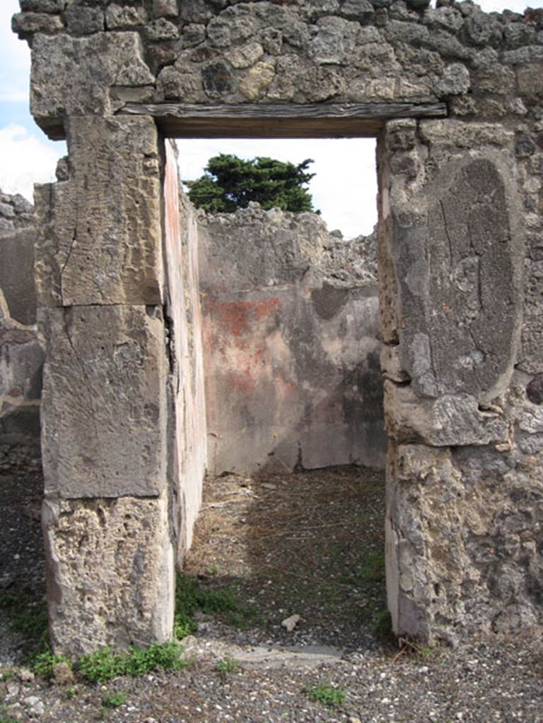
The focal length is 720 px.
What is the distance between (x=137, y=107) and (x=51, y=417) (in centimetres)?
150

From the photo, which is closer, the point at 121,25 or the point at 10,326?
the point at 121,25

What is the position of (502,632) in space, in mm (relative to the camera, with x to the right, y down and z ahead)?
(1143, 1346, 3543)

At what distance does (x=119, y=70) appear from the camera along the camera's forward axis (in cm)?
328

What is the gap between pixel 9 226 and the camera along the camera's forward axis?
5797 mm

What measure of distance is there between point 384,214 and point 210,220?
4130mm

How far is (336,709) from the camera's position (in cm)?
311

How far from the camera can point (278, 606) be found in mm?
4219

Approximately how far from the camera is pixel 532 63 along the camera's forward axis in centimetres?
345

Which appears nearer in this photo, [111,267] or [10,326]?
[111,267]

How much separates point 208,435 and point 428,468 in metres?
4.22

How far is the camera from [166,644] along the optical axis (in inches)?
134

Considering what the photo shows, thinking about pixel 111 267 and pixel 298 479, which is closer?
pixel 111 267

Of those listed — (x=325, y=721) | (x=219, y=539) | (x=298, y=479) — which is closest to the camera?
(x=325, y=721)

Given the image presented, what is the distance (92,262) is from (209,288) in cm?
415

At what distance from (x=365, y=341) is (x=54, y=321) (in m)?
4.56

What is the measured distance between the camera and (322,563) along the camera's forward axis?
4926 mm

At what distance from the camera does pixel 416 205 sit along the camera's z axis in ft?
11.2

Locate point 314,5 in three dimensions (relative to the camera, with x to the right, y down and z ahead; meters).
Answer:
(0.20, -1.66, 3.33)

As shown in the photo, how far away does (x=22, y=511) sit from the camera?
5.20 metres

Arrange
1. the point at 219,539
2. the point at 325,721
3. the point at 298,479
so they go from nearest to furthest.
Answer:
the point at 325,721 → the point at 219,539 → the point at 298,479

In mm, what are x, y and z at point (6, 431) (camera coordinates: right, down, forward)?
(-2112, 555, 5707)

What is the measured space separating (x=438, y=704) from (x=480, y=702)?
0.59 feet
